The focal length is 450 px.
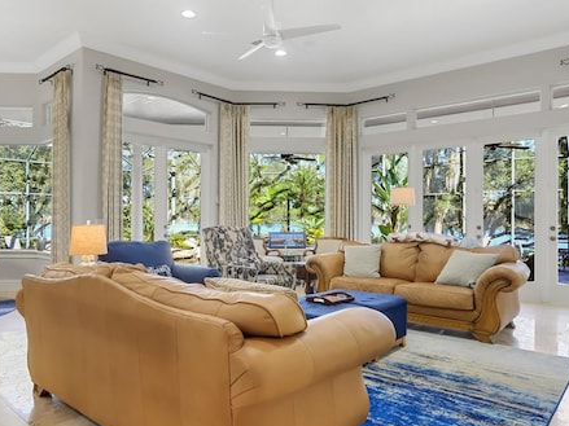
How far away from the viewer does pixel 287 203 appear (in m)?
8.06

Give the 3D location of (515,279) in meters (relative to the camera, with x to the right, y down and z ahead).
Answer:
(1.97, 0.57, 3.94)

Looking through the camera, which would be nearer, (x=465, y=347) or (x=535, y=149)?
(x=465, y=347)

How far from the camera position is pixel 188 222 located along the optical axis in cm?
712

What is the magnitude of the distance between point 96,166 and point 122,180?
1.42ft

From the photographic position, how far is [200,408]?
5.43ft

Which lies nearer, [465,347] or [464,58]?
[465,347]

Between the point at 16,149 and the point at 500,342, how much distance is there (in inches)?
273

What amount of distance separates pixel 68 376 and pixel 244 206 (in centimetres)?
505

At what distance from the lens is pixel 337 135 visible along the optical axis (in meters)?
7.55

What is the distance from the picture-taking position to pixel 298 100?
7.60 metres

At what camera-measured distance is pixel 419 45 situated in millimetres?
6039

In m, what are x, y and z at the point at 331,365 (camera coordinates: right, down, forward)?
(0.18, 0.61, 1.78)

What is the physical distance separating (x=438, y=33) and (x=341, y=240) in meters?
2.89

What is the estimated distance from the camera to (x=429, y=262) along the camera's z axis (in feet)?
16.1

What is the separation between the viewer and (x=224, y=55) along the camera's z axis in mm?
6239

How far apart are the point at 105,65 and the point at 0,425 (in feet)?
15.4

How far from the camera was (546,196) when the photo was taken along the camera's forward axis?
19.9 ft

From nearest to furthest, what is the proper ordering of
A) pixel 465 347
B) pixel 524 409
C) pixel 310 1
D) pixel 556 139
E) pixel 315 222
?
pixel 524 409
pixel 465 347
pixel 310 1
pixel 556 139
pixel 315 222

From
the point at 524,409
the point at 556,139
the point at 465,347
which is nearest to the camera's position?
the point at 524,409

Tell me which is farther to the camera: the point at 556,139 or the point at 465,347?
the point at 556,139

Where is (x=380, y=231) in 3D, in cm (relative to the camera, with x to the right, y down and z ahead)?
(159, 30, 757)

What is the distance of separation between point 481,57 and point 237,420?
6.28 metres
